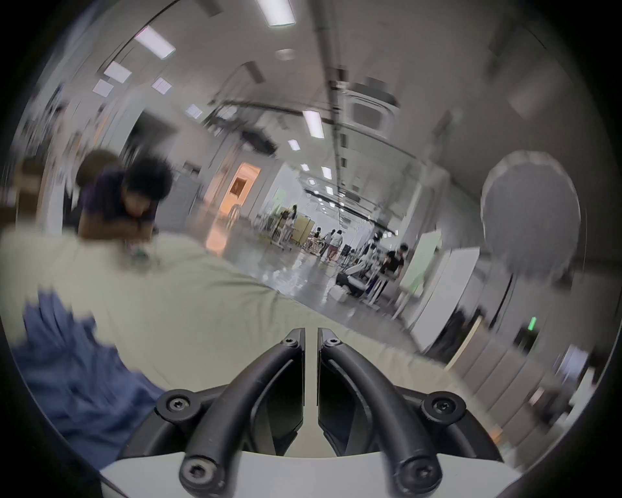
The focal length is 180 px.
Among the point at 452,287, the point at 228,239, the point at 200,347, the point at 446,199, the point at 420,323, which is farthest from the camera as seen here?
the point at 446,199

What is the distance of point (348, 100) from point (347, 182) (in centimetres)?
466.9

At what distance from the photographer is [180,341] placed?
0.324m

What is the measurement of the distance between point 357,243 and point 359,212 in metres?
1.185

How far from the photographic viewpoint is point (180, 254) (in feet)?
2.413

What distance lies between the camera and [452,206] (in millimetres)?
5104

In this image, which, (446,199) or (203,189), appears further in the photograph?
(203,189)

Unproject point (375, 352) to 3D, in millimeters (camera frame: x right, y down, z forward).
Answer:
(309, 492, 761)

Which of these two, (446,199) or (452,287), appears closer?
(452,287)

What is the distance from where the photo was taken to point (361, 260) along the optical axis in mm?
4120

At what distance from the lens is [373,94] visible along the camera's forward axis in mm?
2236

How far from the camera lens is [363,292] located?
379.8 cm

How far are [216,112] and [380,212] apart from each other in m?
7.331

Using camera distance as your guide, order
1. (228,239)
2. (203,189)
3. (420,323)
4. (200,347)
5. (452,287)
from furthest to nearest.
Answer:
(203,189) > (228,239) > (420,323) > (452,287) > (200,347)

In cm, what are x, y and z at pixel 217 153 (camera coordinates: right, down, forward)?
(-371.3, -381.0, 603.9)

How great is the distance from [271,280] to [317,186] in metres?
5.362

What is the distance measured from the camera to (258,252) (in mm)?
3893

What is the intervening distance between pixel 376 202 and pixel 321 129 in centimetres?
370.3

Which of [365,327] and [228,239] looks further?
[228,239]

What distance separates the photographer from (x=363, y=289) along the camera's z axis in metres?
3.794

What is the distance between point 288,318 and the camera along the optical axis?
735 millimetres

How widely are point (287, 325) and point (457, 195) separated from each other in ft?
23.518

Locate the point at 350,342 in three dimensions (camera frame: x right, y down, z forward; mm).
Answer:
(182, 426, 772)
